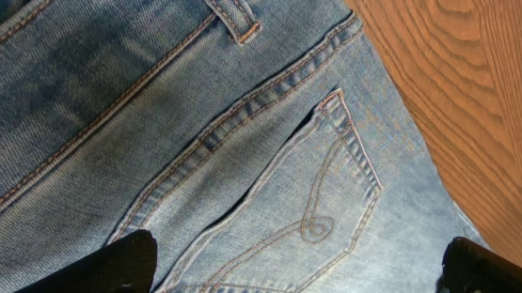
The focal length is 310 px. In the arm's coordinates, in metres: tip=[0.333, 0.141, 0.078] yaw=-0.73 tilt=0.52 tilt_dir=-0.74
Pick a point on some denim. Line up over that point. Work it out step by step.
Denim: pixel (210, 130)
Going straight down, the gripper lands at: (220, 140)
Offset right in the image ≈ -0.004 m
Offset up in the image ≈ 0.007 m
Image right, in the arm's axes = (cos(yaw), sin(yaw)) = (cos(-0.73), sin(-0.73)) = (0.745, -0.667)
Image up, in the arm's axes = (-sin(yaw), cos(yaw)) = (0.667, 0.745)
Move = offset right × image right + offset up × image up = -0.004 × (0.745, -0.667) + 0.007 × (0.667, 0.745) = (0.002, 0.008) m
Goal = tip + move = (0.333, 0.141) + (0.002, 0.008) = (0.335, 0.149) m
Distance to move = √(0.002² + 0.008²) = 0.008 m
Lined up before the move (within 0.02 m)? 0.008 < 0.02, so yes
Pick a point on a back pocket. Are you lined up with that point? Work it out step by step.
Back pocket: pixel (289, 232)
Going straight down, the gripper lands at: (220, 140)
Offset right in the image ≈ 0.041 m
Offset up in the image ≈ -0.083 m
Image right, in the arm's axes = (cos(yaw), sin(yaw)) = (cos(-0.73), sin(-0.73)) = (0.745, -0.667)
Image up, in the arm's axes = (-sin(yaw), cos(yaw)) = (0.667, 0.745)
Move = offset right × image right + offset up × image up = 0.041 × (0.745, -0.667) + (-0.083) × (0.667, 0.745) = (-0.025, -0.089) m
Goal = tip + move = (0.333, 0.141) + (-0.025, -0.089) = (0.308, 0.052) m
Distance to move = √((-0.025)² + (-0.089)²) = 0.092 m
Lined up (within 0.02 m)? 0.092 ≥ 0.02, so no
